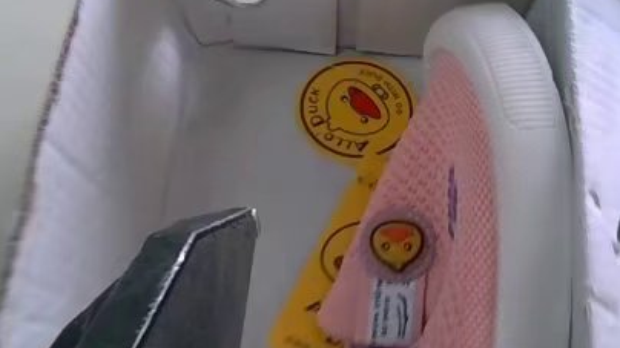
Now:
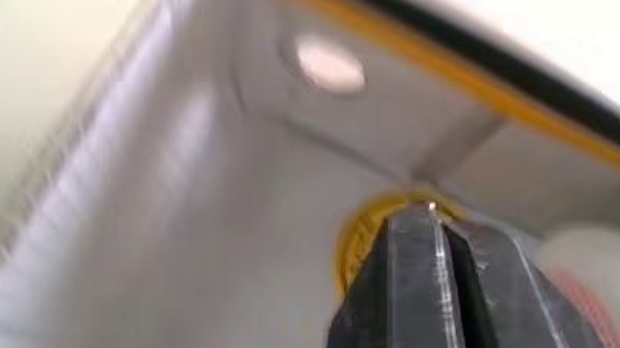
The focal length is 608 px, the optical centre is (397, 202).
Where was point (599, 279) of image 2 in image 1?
[449, 39]
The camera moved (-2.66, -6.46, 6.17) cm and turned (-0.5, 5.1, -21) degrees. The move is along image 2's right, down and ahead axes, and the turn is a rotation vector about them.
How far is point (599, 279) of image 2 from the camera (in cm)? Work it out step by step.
In image 1: (449, 39)
Lens distortion: small
Corrected for the turn = (449, 39) rotated by (0.5, -5.1, 21) degrees = (452, 54)
Parallax in y = 54 - 279 = -225 px
Pixels from centre = 54 - 202 = -148 px
Depth = (focal length * move down - pixels from centre * move ahead) / parallax = (608 * (-6.46) - (-148) * 6.17) / (-225) = (-3927.68 - (-913.16)) / (-225) = -3014.52 / (-225) = 13.4 cm
